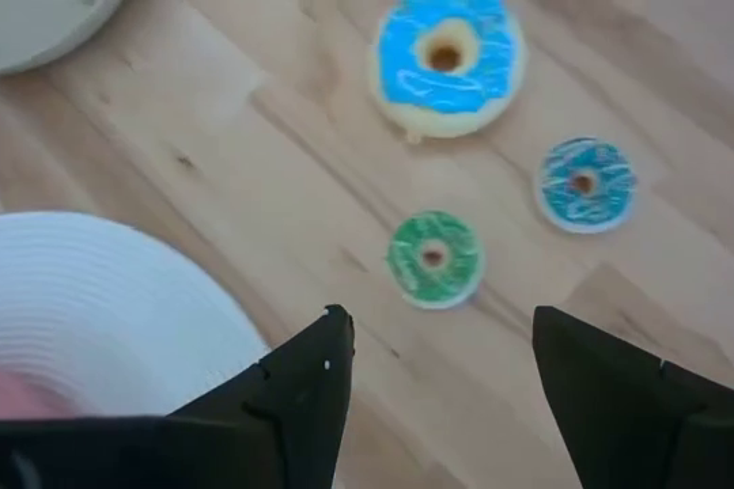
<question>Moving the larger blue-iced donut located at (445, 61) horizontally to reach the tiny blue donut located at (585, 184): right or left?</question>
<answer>right</answer>
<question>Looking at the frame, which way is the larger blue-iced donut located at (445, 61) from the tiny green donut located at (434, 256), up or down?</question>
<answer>up</answer>
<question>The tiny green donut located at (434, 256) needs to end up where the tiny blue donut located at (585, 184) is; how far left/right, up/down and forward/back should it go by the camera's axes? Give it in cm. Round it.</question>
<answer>right 7 centimeters, then up 4 centimeters, then back 0 centimeters</answer>
